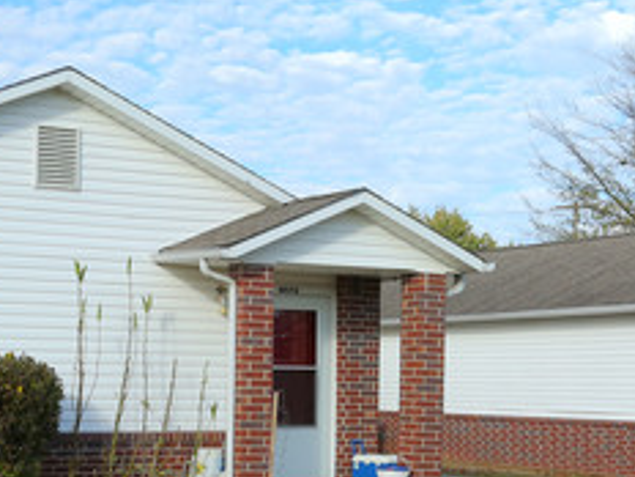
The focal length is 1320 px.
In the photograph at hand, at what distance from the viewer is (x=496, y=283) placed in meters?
27.5

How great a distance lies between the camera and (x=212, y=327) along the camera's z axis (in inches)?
601

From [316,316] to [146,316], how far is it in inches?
86.7

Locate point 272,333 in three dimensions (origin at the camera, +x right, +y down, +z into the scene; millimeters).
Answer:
(-501, 1051, 14622)

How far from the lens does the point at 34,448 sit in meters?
12.7

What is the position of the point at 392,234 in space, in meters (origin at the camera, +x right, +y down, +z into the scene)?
(0.84, -0.04, 14.75)

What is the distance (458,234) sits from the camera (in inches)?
2510

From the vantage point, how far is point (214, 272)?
1419 cm

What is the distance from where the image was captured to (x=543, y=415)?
23.8 m

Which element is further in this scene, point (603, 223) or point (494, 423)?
point (603, 223)

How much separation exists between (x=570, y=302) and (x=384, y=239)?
9.33 metres

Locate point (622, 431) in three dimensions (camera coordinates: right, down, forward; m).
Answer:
(5.13, 3.25, 22.05)

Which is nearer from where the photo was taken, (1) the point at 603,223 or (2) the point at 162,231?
(2) the point at 162,231

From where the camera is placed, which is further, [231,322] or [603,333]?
[603,333]

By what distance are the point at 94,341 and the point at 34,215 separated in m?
1.51

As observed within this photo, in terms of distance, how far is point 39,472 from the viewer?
45.0 ft

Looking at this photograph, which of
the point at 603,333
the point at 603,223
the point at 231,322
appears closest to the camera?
the point at 231,322

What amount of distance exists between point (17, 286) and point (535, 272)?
50.0 feet

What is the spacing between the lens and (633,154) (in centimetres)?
4403

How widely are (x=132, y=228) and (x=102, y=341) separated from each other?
1297mm

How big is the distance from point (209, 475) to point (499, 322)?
37.5ft

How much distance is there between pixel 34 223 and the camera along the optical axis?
46.5 feet

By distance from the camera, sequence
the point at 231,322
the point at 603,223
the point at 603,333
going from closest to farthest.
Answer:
the point at 231,322
the point at 603,333
the point at 603,223
